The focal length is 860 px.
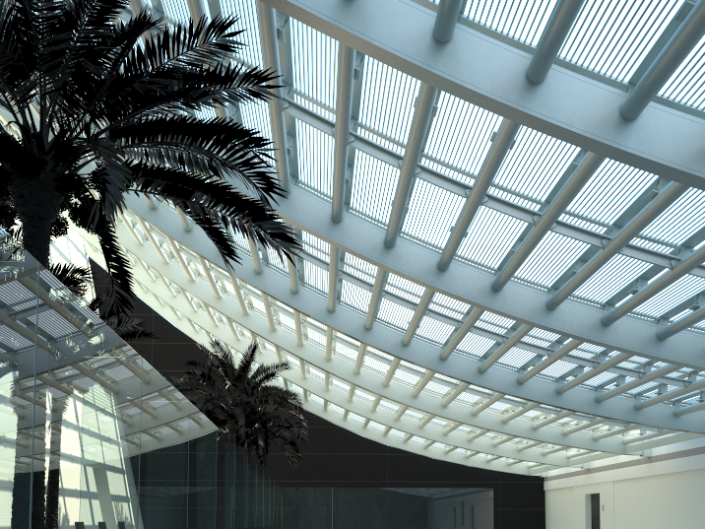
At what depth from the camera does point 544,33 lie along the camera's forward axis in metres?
8.02

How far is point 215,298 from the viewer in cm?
2662

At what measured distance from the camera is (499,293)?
1436 cm

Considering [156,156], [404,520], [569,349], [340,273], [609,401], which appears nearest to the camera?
[156,156]

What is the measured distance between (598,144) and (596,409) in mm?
12750

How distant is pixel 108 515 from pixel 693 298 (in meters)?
10.0

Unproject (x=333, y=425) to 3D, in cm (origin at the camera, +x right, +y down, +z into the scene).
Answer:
(-88, 713, 3817)

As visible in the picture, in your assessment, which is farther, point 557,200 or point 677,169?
point 557,200

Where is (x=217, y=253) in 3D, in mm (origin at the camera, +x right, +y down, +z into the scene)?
(-3164, -215, 20696)

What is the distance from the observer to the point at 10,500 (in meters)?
4.31

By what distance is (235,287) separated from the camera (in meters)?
23.5

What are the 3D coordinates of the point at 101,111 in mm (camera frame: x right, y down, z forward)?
(-2214, -1304, 8126)

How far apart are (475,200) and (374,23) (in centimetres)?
337

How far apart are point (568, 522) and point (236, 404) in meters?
15.7

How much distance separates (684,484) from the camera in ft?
76.4

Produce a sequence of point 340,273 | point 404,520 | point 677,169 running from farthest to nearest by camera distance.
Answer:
point 404,520
point 340,273
point 677,169

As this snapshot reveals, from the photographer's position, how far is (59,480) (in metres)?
5.14

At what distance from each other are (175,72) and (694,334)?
975 cm

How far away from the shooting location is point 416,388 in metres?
25.0

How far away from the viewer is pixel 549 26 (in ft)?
25.7

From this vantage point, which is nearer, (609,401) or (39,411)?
(39,411)

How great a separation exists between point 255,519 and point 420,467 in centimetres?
1814

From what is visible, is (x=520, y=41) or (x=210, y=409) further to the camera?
(x=210, y=409)
